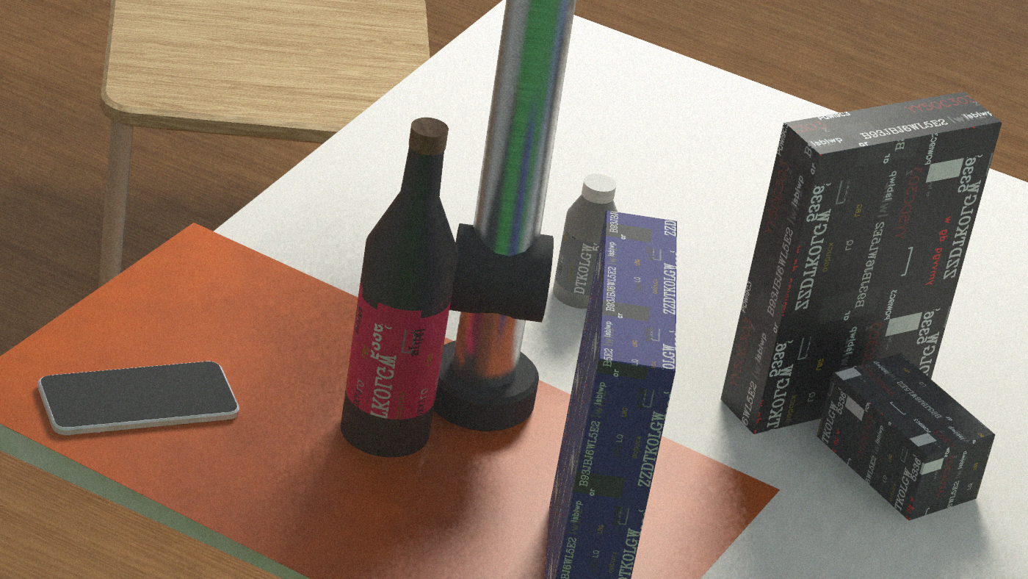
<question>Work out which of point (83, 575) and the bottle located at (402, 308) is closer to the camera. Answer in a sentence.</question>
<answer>It's the bottle located at (402, 308).</answer>
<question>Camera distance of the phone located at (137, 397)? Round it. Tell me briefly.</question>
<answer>Approximately 8 feet.</answer>
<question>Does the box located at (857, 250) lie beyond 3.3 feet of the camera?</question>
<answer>Yes</answer>
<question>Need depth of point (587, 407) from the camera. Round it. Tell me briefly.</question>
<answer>7 feet from the camera.</answer>
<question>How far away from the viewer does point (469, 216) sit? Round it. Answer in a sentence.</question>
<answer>Point (469, 216) sits about 9 feet away.</answer>
